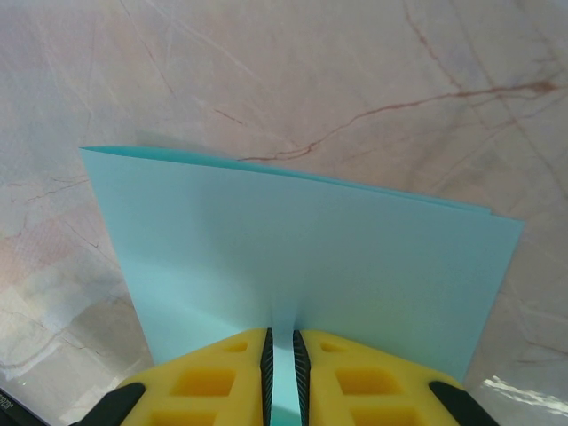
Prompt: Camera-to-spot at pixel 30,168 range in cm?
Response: 12.2

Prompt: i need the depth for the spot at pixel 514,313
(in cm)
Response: 6.1

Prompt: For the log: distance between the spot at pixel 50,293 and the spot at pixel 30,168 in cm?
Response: 7.3

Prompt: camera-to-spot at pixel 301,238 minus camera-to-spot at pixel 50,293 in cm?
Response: -9.1

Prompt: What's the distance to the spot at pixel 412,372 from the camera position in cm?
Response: 6.5

